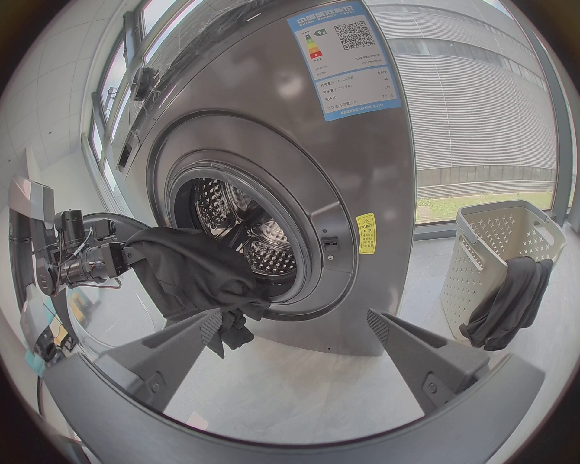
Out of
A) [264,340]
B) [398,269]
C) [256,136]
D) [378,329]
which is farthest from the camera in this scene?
[264,340]

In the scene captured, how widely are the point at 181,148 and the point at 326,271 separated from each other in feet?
0.928

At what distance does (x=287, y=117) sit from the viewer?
12.4 cm

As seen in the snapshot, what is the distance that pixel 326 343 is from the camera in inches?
15.25

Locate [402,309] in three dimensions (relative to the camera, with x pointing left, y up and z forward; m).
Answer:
(-0.420, -0.287, 0.468)

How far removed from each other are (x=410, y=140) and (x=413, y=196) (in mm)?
53

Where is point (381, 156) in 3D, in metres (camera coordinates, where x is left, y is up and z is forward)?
(-0.080, 0.066, 0.117)

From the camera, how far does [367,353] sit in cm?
36.4

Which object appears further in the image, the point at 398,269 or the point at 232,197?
the point at 232,197

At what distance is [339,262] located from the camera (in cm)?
20.6

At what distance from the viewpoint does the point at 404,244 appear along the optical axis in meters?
0.154

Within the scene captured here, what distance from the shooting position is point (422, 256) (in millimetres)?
622

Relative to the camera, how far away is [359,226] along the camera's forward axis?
0.162 m

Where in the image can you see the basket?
[513, 242]

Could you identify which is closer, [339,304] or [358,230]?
[358,230]

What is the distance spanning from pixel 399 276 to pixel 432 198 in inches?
30.83

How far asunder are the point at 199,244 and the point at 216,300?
0.097 metres

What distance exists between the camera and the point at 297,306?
0.314 meters
